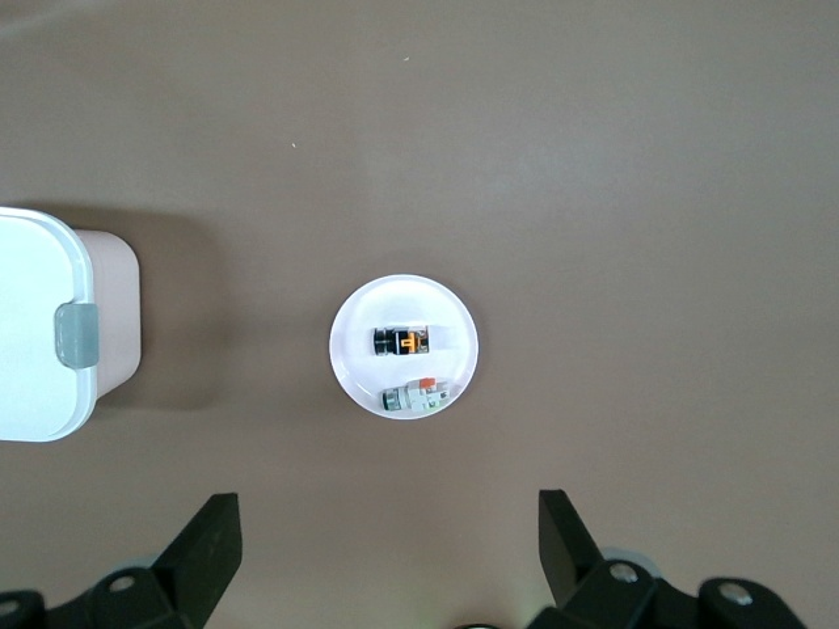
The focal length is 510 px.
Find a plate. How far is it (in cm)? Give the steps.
Location: (388, 302)
Opposite edges: (329, 347), (477, 347)
Apparent size = 477 - 329 = 148 px
Actual size ≈ 18.5 cm
Distance = focal length · actual size / apparent size = 510 · 18.5 / 148 = 63.8 cm
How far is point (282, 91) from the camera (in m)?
0.603
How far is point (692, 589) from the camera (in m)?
0.690
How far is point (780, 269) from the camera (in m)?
0.616
